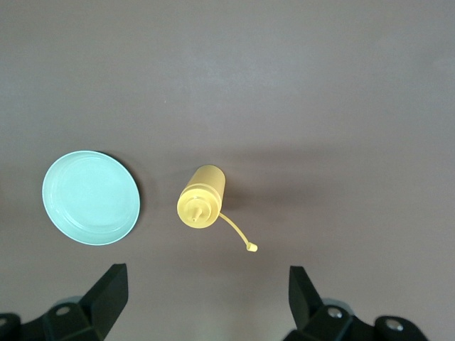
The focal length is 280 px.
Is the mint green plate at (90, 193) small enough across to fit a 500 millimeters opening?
Yes.

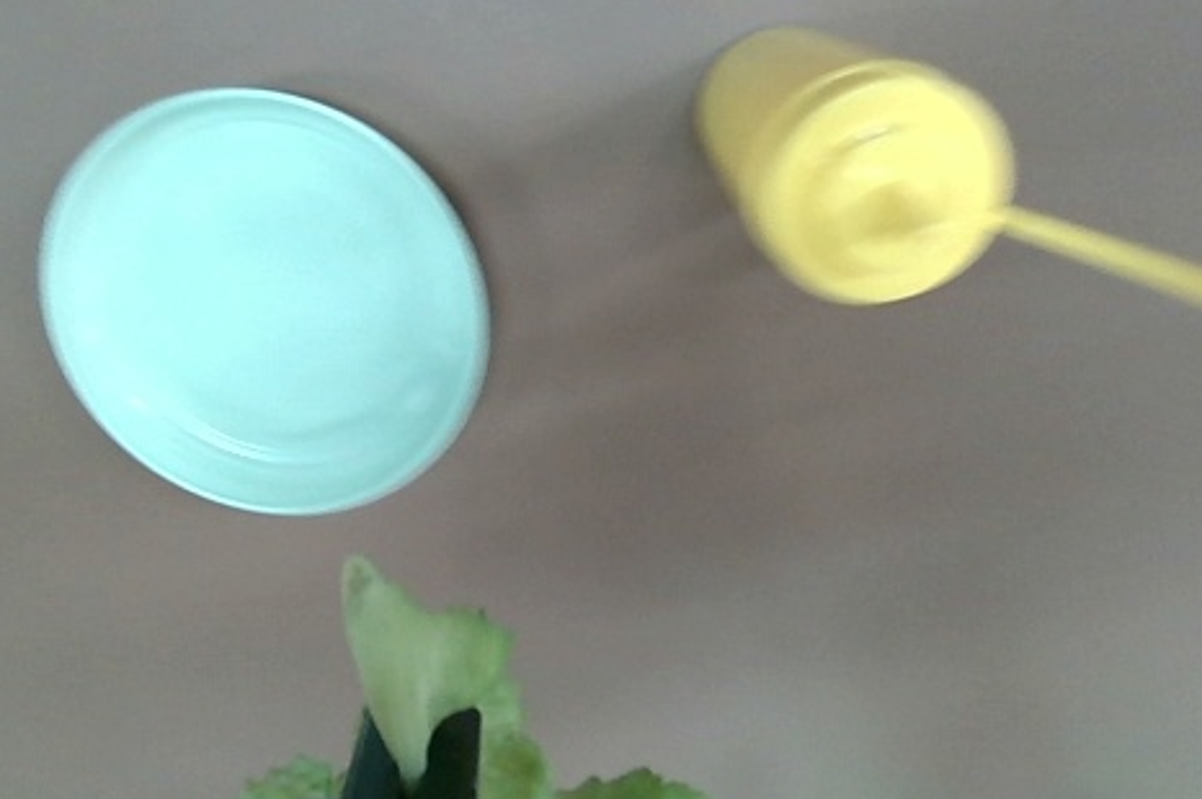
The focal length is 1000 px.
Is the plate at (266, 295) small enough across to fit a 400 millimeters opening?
Yes.

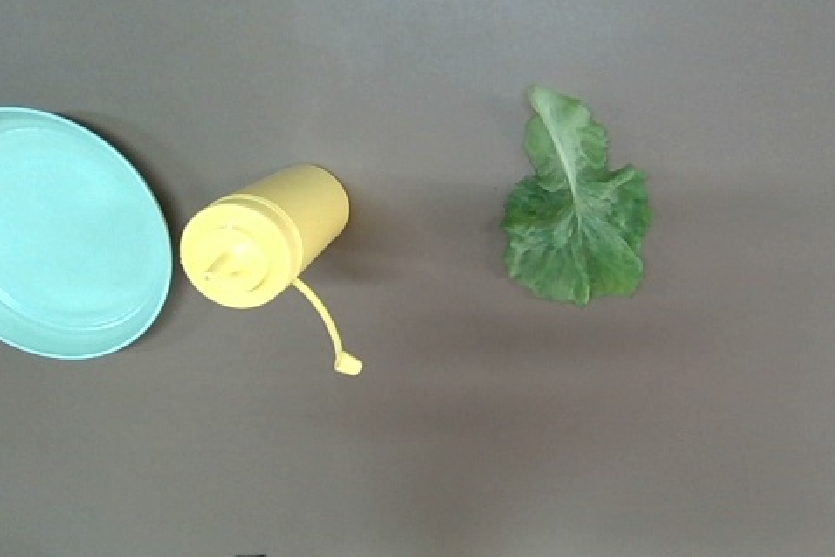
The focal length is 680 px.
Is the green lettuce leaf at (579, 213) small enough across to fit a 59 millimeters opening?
No.

